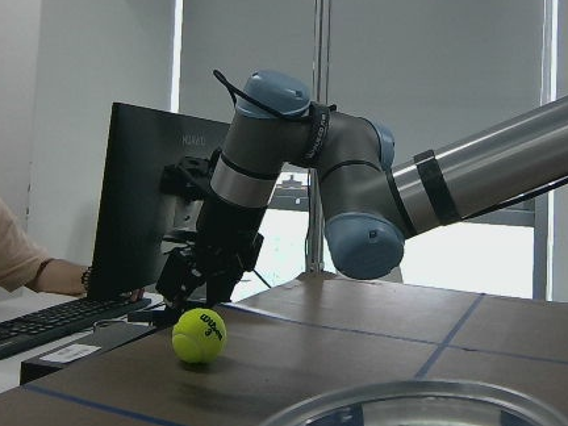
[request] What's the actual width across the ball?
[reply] 6.9 cm.
